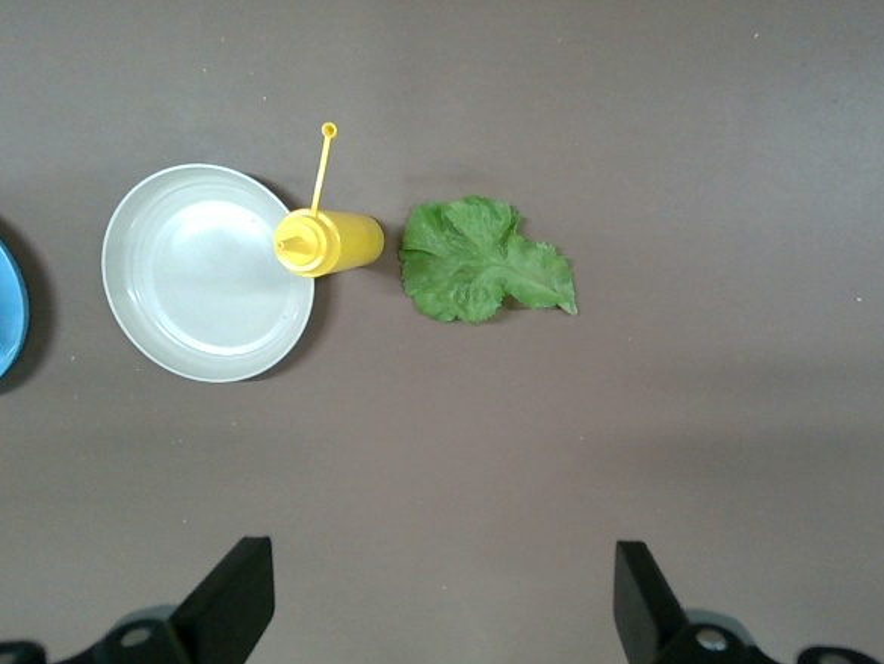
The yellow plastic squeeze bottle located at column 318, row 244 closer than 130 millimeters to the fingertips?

Nope

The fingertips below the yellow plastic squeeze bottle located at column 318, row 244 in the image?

Yep

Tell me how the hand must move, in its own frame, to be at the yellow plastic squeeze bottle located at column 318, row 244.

99 millimeters left, 97 millimeters up, 238 millimeters forward

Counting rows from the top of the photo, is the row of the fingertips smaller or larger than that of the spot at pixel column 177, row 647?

Smaller

